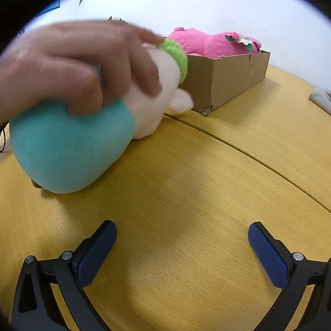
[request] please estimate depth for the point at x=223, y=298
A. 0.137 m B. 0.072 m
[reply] B.
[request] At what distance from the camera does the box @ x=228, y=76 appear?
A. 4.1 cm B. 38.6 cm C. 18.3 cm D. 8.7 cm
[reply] C.
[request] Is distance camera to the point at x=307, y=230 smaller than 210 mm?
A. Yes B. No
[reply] A.
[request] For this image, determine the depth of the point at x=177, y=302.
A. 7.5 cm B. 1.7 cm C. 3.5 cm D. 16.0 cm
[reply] A.
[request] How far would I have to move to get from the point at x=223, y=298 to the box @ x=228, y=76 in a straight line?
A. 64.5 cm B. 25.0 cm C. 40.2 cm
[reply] B.
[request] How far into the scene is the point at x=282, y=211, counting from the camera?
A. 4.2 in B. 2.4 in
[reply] A.
